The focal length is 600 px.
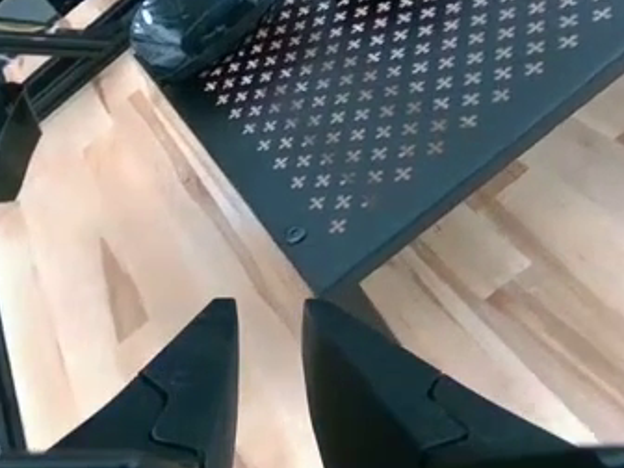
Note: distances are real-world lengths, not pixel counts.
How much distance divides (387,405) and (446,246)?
0.335m

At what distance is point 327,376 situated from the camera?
89 millimetres

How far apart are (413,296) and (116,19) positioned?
51.4 centimetres

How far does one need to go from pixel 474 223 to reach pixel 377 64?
0.154 meters

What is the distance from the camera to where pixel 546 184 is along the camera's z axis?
391 mm

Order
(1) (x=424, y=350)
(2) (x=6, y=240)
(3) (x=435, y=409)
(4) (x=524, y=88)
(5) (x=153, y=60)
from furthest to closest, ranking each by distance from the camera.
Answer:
(2) (x=6, y=240) → (1) (x=424, y=350) → (5) (x=153, y=60) → (4) (x=524, y=88) → (3) (x=435, y=409)

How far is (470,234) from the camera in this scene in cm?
39.3

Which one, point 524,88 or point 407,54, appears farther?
point 407,54

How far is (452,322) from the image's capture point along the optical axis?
0.368 metres

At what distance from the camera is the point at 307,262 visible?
0.777 ft

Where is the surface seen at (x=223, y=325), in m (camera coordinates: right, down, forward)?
(-0.014, 0.014, 0.091)

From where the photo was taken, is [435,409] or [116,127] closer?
[435,409]

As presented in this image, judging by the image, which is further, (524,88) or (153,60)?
(153,60)

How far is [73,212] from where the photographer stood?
56.7 cm

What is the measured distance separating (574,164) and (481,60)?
0.538 ft

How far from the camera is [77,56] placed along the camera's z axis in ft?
2.163

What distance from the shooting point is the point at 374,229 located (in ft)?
0.765

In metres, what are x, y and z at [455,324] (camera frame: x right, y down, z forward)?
(0.081, 0.052, 0.367)

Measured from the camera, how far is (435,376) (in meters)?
0.078

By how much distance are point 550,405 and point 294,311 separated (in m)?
0.161

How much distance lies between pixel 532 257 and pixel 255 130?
7.27 inches

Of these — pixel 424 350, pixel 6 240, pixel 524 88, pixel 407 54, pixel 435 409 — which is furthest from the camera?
pixel 6 240

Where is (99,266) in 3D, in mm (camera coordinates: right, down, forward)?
(-188, 29, 513)
